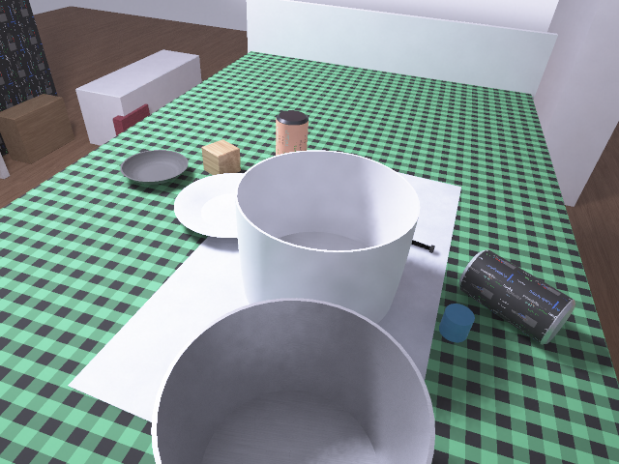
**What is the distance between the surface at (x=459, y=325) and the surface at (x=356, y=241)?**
20.8 cm

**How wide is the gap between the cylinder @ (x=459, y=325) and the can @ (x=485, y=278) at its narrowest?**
3.3 cm

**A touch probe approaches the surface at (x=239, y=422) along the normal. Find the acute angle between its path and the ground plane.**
90°

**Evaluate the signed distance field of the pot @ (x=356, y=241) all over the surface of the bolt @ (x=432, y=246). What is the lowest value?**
5.7 cm

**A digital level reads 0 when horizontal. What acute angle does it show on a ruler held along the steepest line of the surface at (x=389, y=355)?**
86°

